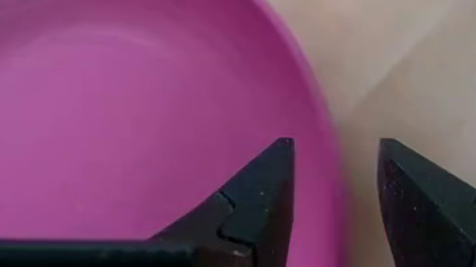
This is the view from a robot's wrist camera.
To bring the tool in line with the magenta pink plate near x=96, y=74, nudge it left.
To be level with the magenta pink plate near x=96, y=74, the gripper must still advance 4.4cm.
